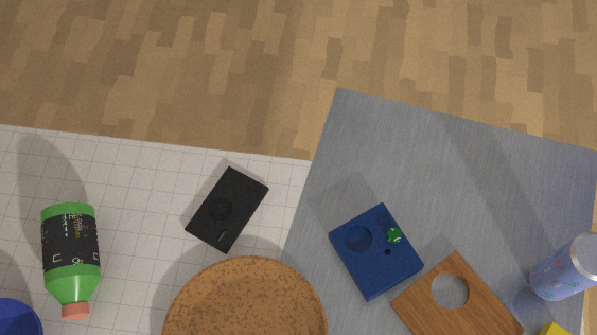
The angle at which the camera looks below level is 66°.
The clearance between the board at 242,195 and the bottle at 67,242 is 10.6 cm.
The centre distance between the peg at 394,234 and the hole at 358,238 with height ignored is 4.5 cm.
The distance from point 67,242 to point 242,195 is 21.8 cm.
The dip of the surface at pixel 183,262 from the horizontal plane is 0°.
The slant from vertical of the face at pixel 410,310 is 90°.
